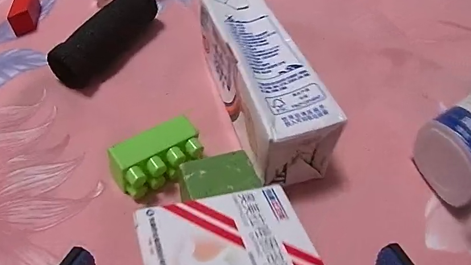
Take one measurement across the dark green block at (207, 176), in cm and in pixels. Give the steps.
Actual size ~ 3.1 cm
Opposite edges: (179, 182), (254, 168)
Size in pixels = sqrt((254 - 179)**2 + (182 - 168)**2) = 76 px
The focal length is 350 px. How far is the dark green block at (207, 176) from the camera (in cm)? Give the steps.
Distance from the camera = focal length * actual size / size in pixels = 350 * 3.1 / 76 = 14.3 cm
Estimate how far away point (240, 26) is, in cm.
18.2
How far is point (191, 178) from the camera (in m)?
0.141
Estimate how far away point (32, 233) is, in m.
0.142
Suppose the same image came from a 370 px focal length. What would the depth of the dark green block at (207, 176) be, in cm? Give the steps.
Distance from the camera = focal length * actual size / size in pixels = 370 * 3.1 / 76 = 15.1 cm
